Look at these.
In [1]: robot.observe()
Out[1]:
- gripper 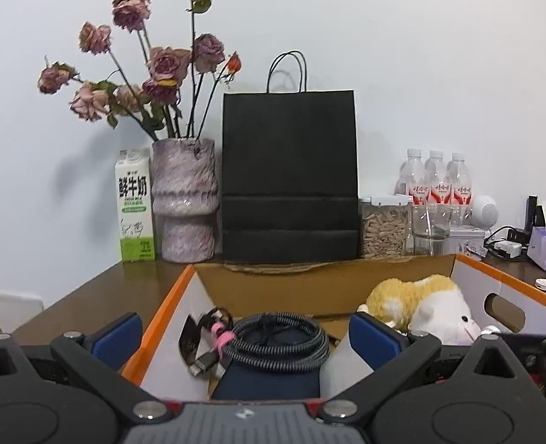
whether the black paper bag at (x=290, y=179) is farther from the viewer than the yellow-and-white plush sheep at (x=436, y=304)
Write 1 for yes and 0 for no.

1

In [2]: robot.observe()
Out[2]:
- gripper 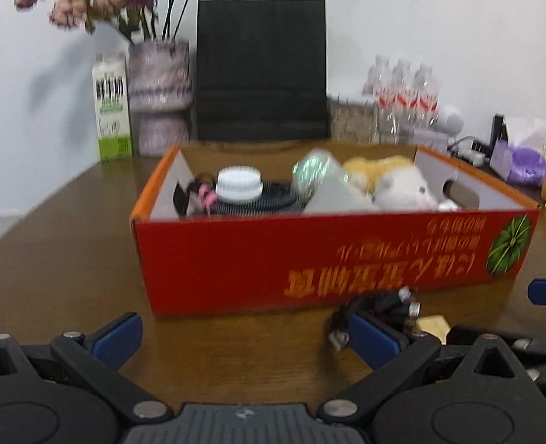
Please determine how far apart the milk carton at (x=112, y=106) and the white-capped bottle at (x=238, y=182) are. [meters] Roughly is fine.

0.49

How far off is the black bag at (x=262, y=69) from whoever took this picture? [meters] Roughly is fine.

0.59

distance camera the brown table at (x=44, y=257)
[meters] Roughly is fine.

0.27

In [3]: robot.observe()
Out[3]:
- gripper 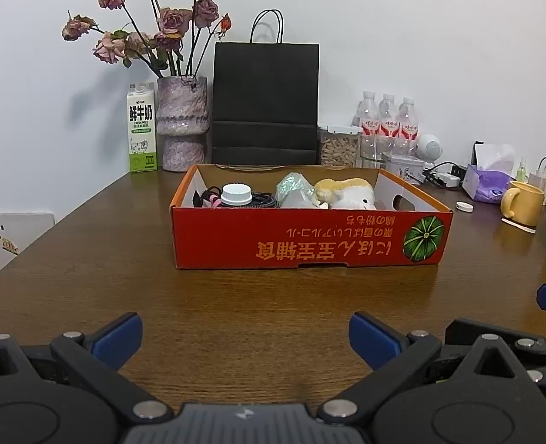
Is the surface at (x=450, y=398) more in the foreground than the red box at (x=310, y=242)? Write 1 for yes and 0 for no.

1

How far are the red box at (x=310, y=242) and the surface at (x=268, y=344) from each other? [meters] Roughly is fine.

0.13

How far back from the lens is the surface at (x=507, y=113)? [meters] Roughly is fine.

0.87

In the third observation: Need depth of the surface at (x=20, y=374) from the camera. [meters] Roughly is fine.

0.06

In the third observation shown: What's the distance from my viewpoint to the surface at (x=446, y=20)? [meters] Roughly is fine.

0.77

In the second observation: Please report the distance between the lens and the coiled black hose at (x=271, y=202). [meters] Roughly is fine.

0.28

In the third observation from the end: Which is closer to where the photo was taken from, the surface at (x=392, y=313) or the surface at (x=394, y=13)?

surface at (x=392, y=313)

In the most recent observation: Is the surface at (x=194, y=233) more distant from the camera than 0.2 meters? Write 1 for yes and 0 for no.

1

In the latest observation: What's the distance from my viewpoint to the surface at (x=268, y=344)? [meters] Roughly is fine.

0.25

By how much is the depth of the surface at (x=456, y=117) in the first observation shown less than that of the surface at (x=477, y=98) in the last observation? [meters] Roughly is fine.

0.17

